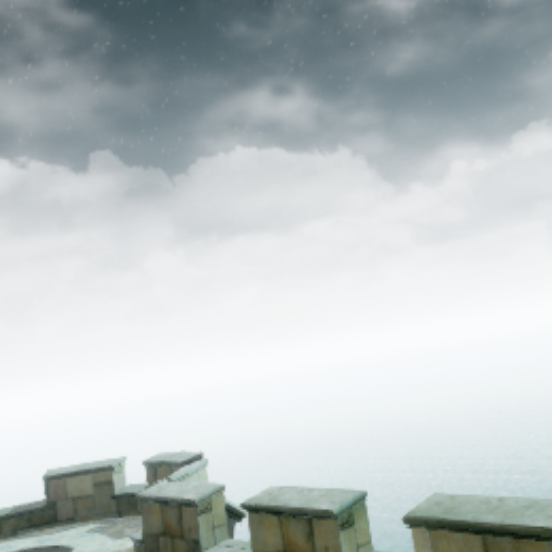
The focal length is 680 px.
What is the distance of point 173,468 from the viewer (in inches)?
815

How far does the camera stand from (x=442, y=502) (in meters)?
9.30

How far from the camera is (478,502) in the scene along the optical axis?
29.2 feet

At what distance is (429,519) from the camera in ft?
29.4

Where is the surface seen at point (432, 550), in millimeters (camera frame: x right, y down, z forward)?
(2011, 3247, 9044)

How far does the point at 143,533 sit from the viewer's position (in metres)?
15.4

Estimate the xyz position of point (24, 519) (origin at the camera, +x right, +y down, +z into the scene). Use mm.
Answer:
(-7122, 6745, 22736)

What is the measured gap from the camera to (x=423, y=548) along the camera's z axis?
9.16 meters

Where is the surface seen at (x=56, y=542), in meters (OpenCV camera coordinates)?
(-5.56, 6.68, 20.49)

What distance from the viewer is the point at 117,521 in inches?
858

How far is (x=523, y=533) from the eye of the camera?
310 inches

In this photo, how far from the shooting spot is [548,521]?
7735mm
